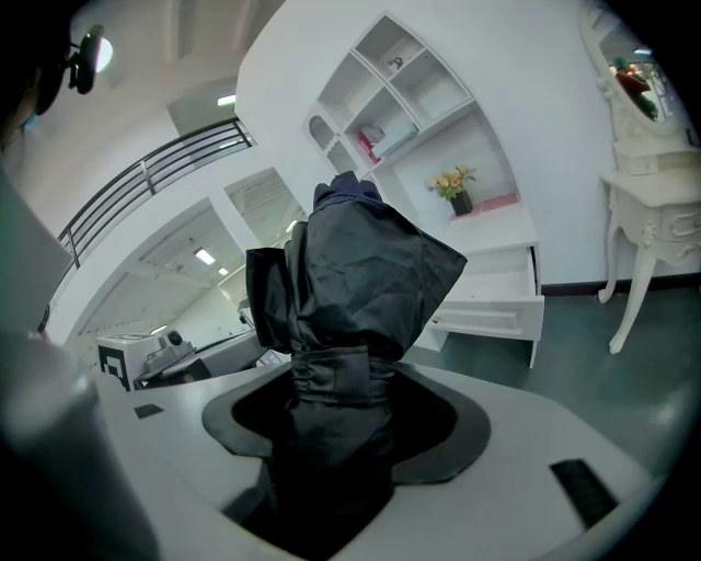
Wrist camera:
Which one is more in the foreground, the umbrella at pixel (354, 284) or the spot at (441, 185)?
The umbrella at pixel (354, 284)
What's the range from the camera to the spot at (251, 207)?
282.2 cm
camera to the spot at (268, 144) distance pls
168.8 cm
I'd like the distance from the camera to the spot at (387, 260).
9.3 cm
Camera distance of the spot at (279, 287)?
10.0 cm
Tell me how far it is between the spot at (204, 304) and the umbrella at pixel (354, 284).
683.6 cm
